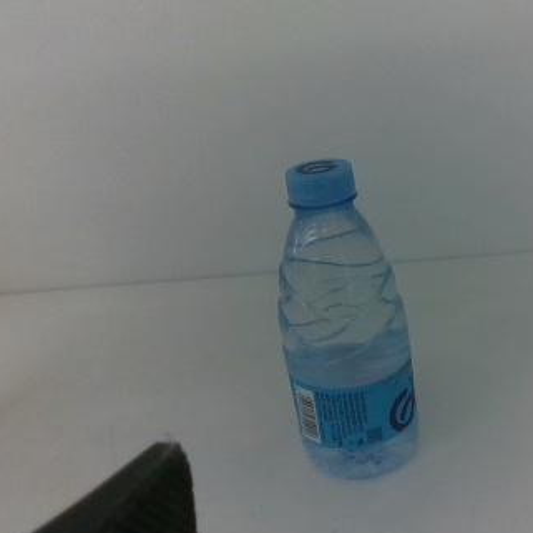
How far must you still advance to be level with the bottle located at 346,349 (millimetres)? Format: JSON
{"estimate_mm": 227}

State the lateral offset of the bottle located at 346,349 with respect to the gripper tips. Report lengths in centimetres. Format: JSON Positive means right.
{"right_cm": -2.3}

